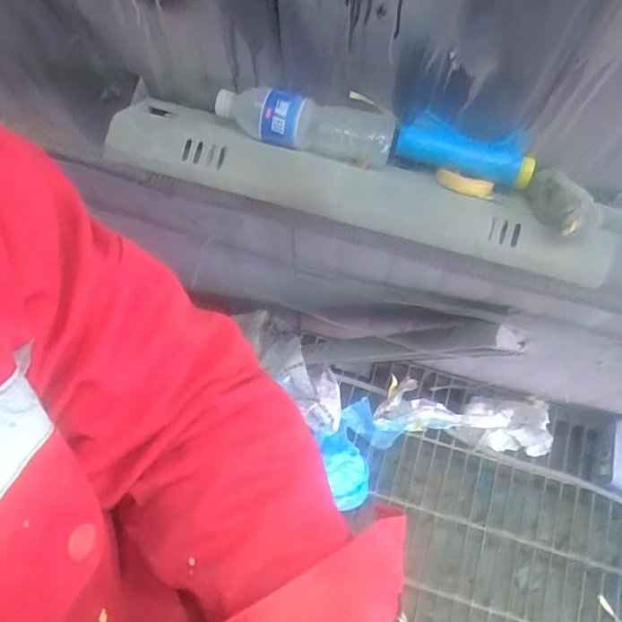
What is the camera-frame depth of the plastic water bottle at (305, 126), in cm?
69.0
